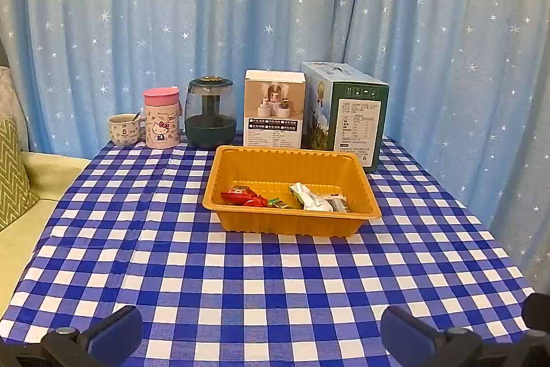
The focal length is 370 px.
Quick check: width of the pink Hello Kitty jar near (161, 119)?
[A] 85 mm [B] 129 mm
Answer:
[A]
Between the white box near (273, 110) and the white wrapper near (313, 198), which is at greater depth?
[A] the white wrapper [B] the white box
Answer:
[B]
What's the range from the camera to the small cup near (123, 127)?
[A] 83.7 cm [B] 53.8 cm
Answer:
[A]
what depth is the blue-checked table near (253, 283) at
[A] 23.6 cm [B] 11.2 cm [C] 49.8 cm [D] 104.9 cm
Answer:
[C]
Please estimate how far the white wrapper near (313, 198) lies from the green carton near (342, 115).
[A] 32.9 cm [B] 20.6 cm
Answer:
[B]
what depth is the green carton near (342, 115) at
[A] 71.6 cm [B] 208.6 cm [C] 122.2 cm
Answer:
[A]
